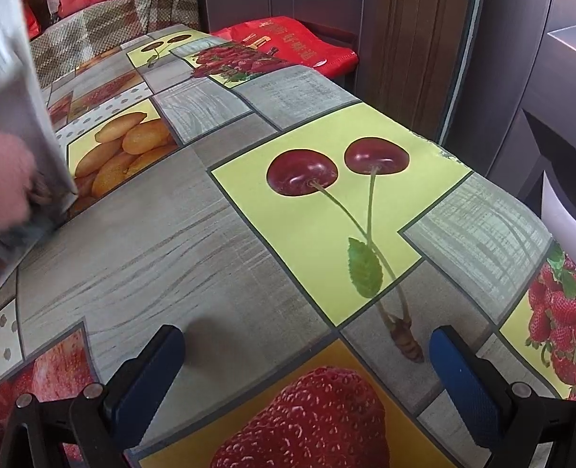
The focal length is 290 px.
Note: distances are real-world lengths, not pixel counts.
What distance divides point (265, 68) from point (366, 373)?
26.2 centimetres

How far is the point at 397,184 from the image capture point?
5.97 inches

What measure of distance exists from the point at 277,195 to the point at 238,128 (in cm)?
7.2

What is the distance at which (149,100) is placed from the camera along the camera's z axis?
245 millimetres

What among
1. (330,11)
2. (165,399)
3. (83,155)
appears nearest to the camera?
(165,399)

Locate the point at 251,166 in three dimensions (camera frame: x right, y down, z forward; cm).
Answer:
(-2.2, -4.0, 17.1)

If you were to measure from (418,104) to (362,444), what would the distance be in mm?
339

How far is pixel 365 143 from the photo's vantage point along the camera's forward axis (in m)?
0.175

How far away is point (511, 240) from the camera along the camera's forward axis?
0.392ft

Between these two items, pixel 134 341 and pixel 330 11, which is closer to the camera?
pixel 134 341

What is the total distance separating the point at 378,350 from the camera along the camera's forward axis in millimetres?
103

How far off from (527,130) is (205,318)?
0.428m

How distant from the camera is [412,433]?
0.270 feet

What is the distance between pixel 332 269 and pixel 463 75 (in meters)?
0.272

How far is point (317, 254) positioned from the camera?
131 mm

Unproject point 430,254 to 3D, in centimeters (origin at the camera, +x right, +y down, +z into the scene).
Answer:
(6.7, 0.9, 12.5)

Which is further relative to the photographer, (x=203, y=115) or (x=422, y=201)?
(x=203, y=115)

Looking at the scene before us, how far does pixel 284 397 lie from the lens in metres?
0.095

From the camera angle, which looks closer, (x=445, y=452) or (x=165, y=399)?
(x=445, y=452)

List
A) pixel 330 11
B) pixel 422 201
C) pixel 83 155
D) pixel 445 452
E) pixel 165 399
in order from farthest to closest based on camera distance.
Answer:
pixel 330 11, pixel 83 155, pixel 422 201, pixel 165 399, pixel 445 452

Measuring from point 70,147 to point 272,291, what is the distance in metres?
0.255

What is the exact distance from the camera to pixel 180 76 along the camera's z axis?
0.269 meters

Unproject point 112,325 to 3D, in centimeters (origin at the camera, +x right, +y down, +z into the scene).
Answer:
(-8.3, 4.2, 11.5)
